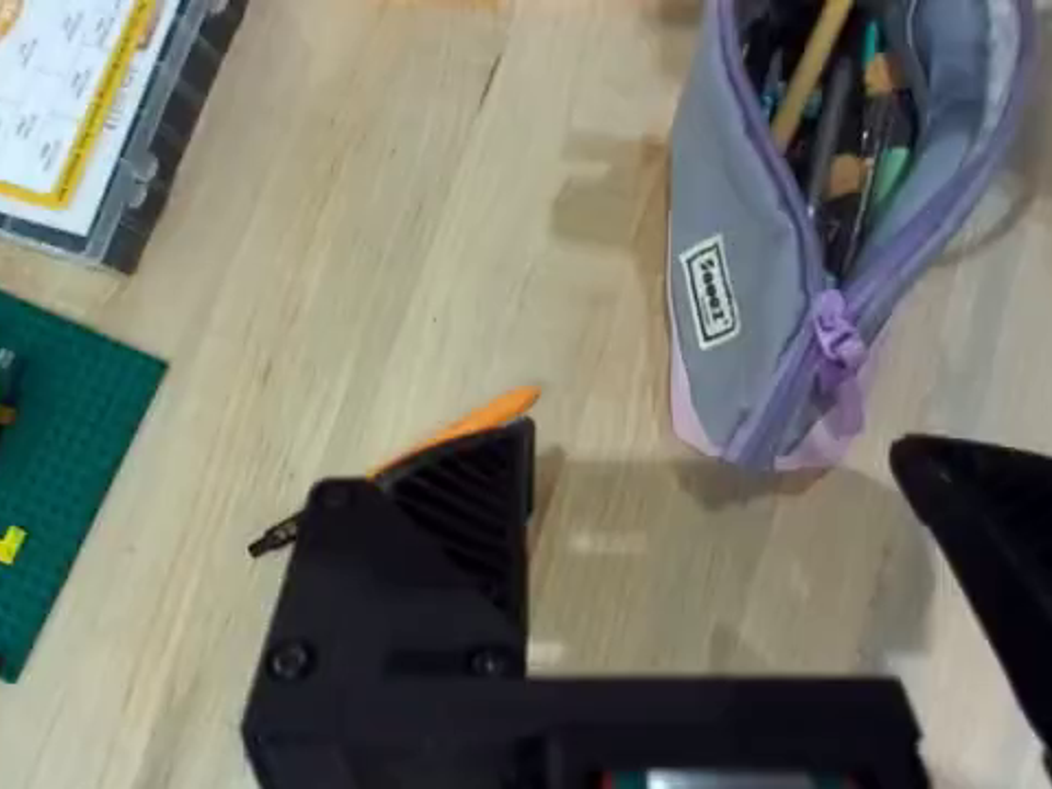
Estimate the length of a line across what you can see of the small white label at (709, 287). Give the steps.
Actual size ≈ 4.0 cm
Endpoints: (699, 241), (721, 342)
Apparent size = √((721 - 699)² + (342 - 241)²) = 103 px
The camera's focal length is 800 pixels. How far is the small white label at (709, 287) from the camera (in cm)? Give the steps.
Distance from the camera = focal length · actual size / apparent size = 800 · 4.0 / 103 = 31.1 cm
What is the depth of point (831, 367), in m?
0.263
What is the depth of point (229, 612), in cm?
35.8
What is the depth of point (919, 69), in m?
0.320
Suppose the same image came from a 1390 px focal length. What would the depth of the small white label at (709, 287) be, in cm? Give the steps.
Distance from the camera = focal length · actual size / apparent size = 1390 · 4.0 / 103 = 54.0 cm
